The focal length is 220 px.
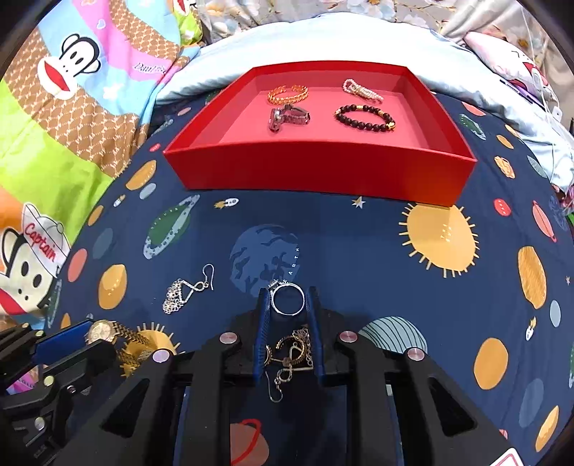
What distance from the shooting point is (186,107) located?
35.7 cm

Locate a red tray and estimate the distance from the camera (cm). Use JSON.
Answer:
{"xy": [322, 172], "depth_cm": 14.8}

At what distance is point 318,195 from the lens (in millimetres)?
168

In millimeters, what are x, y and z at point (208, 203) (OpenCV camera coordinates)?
(-70, -33, 184)

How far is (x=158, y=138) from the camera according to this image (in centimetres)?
29.8

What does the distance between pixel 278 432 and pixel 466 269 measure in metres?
0.160

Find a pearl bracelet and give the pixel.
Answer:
(360, 89)

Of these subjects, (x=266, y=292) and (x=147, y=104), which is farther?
(x=147, y=104)

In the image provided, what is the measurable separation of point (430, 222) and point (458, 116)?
0.753 feet

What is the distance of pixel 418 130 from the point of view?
19.7 centimetres

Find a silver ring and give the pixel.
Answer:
[287,298]

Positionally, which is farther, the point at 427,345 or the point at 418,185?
the point at 418,185

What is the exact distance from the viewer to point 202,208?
183 mm

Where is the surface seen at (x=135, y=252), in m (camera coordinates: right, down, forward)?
(-0.144, 0.011, 0.174)

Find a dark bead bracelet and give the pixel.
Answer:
(364, 116)

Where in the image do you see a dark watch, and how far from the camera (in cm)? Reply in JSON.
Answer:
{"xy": [289, 116], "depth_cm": 22.5}

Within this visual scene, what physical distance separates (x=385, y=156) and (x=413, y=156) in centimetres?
1.8

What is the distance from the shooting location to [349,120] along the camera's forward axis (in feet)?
0.687

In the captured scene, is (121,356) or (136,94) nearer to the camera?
(121,356)

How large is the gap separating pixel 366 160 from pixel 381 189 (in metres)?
0.030

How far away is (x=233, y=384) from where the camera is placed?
6.6 cm

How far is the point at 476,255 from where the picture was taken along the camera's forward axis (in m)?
0.120

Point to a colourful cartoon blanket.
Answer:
[53, 125]
